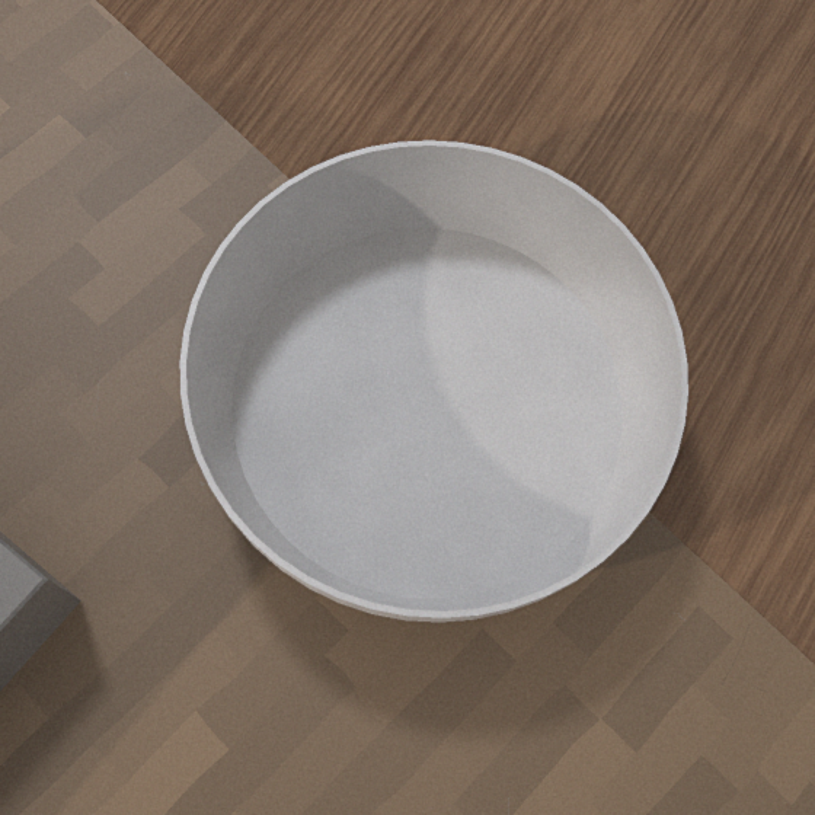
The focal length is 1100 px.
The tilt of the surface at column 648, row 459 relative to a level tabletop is 76°.
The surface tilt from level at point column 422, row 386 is 0°.
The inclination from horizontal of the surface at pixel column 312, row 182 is 87°.
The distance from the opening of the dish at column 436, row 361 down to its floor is 3.2 cm.
